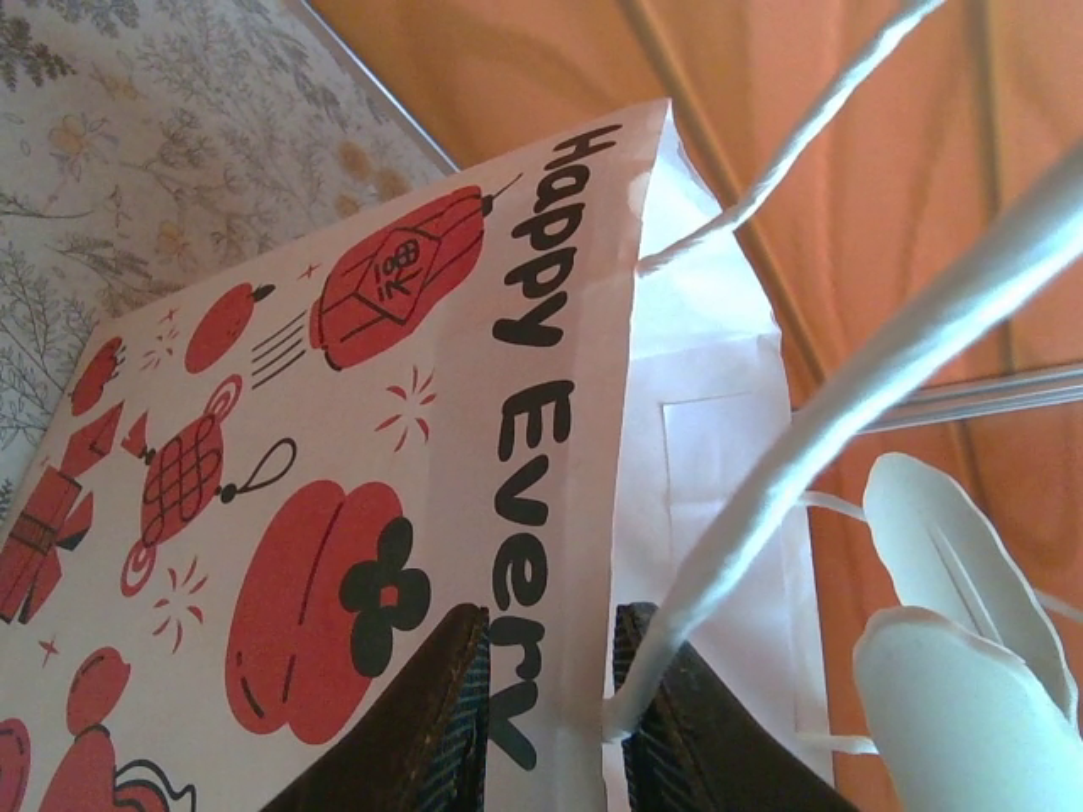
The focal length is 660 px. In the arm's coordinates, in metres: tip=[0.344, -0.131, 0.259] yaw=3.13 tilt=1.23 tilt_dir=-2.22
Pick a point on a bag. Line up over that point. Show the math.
Bag: at (351, 438)
Going straight down, the gripper lands at: (554, 631)
Offset right in the image ~ 0.011 m, after correcting for the viewing angle (in raw pixels, the point is left of the landing spot)
Offset up in the image ~ 0.044 m
Image right, in the arm's axes = (cos(yaw), sin(yaw)) = (cos(3.13), sin(3.13)) = (-1.000, 0.012)
Image up, in the arm's axes = (-sin(yaw), cos(yaw)) = (-0.012, -1.000)
Move = offset right * image right + offset up * image up = 0.011 * (-1.000, 0.012) + 0.044 * (-0.012, -1.000) = (-0.012, -0.044) m
Target = tip + move = (0.344, -0.131) + (-0.012, -0.044) = (0.332, -0.175) m
Distance to move = sqrt((-0.012)**2 + (-0.044)**2) = 0.046 m
Lined up to begin with (within 0.02 m)? 0.046 >= 0.02, so no
